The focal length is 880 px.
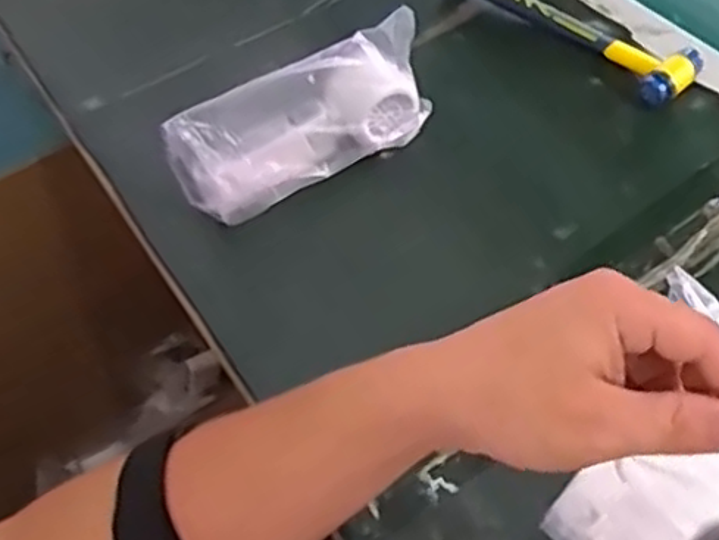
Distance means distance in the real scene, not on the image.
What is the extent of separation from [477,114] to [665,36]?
0.573 ft

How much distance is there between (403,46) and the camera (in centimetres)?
61.8

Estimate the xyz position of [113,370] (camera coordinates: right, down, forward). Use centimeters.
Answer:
(-26.3, 10.6, 99.9)

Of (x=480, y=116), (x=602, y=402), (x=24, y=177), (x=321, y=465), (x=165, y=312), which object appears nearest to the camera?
(x=602, y=402)

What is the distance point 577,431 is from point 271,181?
0.339 metres

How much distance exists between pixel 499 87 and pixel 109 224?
1.566 ft

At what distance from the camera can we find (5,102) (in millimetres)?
1953

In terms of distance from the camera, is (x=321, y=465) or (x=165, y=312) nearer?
(x=321, y=465)

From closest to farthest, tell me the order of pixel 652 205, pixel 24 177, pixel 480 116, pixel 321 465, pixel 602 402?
1. pixel 602 402
2. pixel 321 465
3. pixel 652 205
4. pixel 480 116
5. pixel 24 177

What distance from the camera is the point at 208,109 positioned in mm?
569

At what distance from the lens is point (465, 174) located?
0.655 m

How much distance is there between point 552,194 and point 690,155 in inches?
4.02

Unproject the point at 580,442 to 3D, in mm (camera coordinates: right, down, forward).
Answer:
(79, 61, 312)

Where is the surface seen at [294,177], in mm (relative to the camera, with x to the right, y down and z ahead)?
(-43, -64, 606)

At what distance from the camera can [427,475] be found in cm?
49.7

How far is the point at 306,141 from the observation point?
624 mm

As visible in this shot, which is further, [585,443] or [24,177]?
[24,177]

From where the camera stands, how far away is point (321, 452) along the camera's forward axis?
1.161 ft

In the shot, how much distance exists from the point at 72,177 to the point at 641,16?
57.8 centimetres

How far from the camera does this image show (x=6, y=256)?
3.066ft

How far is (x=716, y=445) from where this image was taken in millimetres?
312

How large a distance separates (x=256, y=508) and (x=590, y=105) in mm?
405

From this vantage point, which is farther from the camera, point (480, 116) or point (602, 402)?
point (480, 116)
